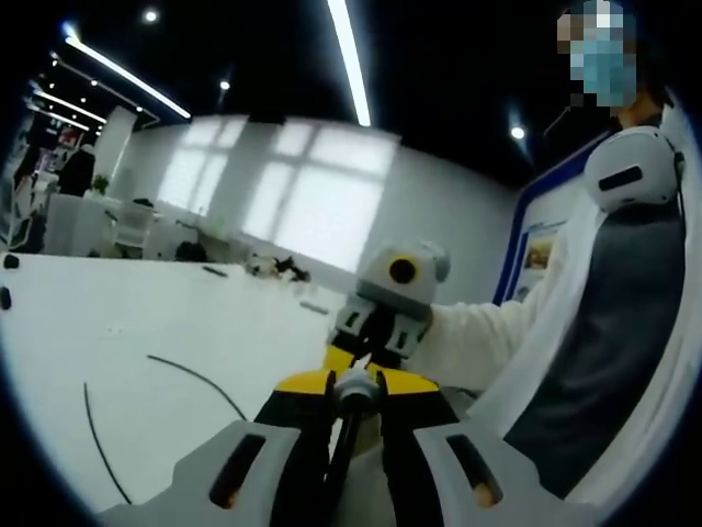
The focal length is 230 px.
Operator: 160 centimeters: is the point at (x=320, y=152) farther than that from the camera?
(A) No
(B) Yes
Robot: B
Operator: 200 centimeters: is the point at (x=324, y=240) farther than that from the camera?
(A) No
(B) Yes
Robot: B
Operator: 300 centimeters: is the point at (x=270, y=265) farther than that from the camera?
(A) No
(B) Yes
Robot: A
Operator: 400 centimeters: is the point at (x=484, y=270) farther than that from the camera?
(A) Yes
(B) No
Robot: B
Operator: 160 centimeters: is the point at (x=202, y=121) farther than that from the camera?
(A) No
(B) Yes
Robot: B
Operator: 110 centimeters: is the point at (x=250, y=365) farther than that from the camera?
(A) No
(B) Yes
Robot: A
